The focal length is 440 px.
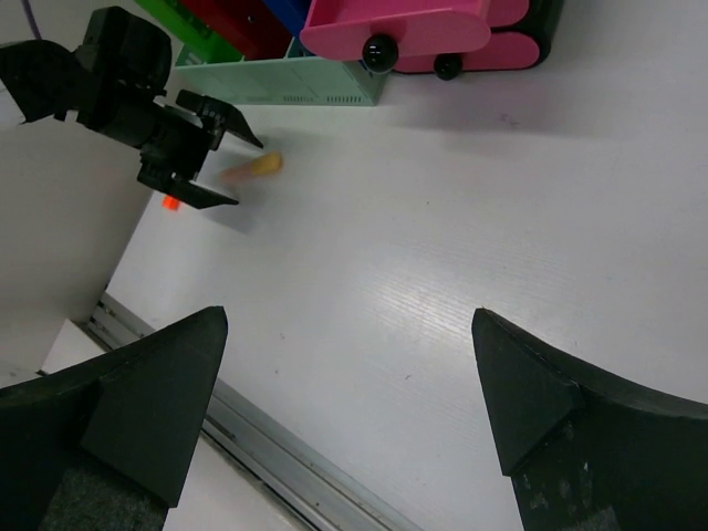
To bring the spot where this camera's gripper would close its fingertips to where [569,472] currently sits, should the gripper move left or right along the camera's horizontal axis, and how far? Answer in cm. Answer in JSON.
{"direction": "right", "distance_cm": 4.3}

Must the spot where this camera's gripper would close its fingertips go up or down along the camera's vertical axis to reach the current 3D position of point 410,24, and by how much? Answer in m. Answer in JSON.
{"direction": "up", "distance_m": 0.204}

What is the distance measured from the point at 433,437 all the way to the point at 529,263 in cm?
17.6

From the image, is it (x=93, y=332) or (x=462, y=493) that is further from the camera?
(x=93, y=332)

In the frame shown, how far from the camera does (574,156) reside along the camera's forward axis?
0.395 m

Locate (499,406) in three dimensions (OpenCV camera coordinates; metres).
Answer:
(0.038, 0.040, 0.120)

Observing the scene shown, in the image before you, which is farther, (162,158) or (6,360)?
(6,360)

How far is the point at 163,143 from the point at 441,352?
0.373 meters

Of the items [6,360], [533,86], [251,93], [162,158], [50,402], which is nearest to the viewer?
[50,402]

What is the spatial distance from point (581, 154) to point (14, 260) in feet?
2.545

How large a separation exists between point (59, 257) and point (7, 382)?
215 millimetres

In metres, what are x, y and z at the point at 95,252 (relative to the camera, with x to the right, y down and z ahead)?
(-0.456, -0.017, 0.733)

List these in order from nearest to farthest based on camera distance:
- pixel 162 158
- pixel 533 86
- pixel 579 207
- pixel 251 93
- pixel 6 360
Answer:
pixel 579 207
pixel 533 86
pixel 162 158
pixel 251 93
pixel 6 360

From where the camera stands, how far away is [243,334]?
0.530 m

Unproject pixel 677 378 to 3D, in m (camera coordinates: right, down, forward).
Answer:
(0.226, 0.084, 0.309)

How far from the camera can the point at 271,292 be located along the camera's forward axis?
52.8 cm

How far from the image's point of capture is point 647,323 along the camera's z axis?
1.075 ft

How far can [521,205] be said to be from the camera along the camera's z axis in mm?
405

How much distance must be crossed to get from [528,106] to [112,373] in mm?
445

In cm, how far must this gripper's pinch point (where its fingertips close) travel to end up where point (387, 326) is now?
29.2

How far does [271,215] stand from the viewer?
0.570m

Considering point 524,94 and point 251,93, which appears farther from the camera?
point 251,93

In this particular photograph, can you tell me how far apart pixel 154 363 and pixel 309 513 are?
389mm

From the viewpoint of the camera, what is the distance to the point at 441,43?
34.4 cm

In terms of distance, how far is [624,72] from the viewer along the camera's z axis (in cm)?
39.5

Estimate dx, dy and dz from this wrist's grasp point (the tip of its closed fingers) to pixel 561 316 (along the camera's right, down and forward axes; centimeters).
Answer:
(17.0, 2.6, 21.0)

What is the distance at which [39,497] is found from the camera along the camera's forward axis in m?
0.067
